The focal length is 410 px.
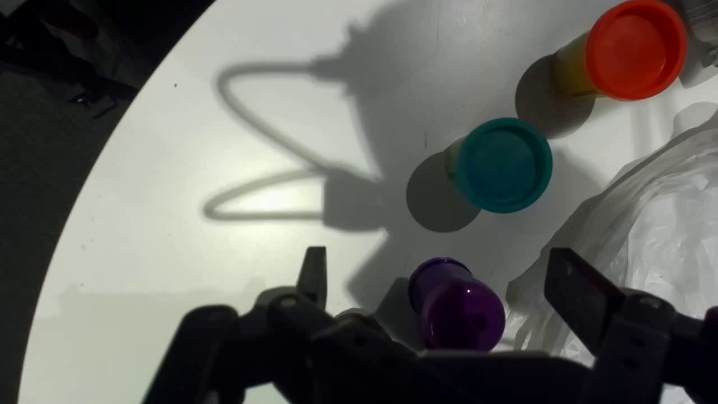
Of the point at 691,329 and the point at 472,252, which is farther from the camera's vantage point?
the point at 472,252

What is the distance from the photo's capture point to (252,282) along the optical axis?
0.275 m

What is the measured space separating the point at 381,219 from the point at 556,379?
191mm

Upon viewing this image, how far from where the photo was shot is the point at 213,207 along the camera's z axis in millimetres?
266

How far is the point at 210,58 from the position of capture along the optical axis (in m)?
0.253

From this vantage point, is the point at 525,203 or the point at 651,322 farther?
the point at 525,203

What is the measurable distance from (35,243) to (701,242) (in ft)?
4.395

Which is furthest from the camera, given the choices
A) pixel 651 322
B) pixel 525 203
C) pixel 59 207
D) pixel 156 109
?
pixel 59 207

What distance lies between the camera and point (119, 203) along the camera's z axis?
0.261 m

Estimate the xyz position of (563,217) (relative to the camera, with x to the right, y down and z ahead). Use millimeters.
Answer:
(140, 9, 284)

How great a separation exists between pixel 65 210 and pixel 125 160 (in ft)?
3.334

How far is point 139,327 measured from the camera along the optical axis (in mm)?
274

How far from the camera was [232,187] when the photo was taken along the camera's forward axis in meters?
0.265

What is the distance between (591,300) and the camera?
0.424 ft

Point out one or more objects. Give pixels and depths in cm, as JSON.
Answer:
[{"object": "red-orange-lidded cup", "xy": [636, 50], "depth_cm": 21.9}, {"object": "purple container", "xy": [463, 308], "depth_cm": 22.1}, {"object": "teal-lidded cup", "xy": [504, 165], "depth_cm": 22.1}]

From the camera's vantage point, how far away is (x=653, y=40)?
0.716 ft

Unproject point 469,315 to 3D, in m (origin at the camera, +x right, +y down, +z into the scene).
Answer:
(0.058, 0.059, 0.221)

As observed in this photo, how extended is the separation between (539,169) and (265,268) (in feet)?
0.589
